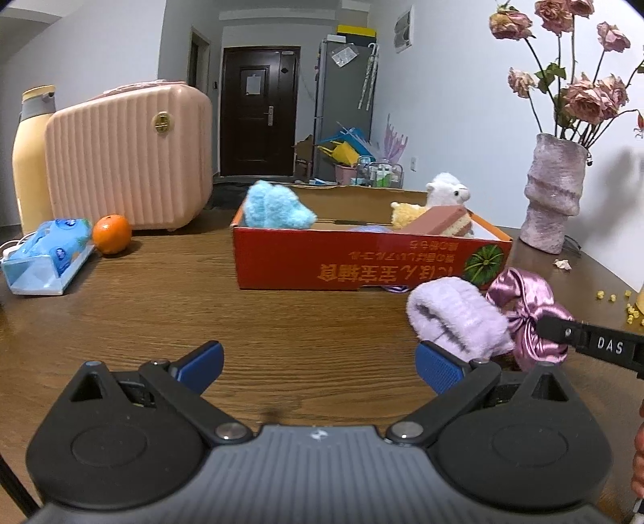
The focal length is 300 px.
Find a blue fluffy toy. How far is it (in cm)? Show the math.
Location: (271, 206)
Endpoints: (279, 228), (281, 185)
Span in pixels = √((281 − 279)² + (228 − 185)²) = 43 px
True span ≈ 4.2 cm
Depth = focal length × true span ÷ span in pixels = 300 × 4.2 ÷ 43 = 29.3 cm
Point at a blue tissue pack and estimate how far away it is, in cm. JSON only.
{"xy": [61, 263], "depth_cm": 26.0}
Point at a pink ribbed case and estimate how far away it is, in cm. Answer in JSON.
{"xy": [112, 161], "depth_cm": 35.9}
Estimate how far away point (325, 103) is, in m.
2.582
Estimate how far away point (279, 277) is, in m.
0.309
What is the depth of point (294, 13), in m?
3.131
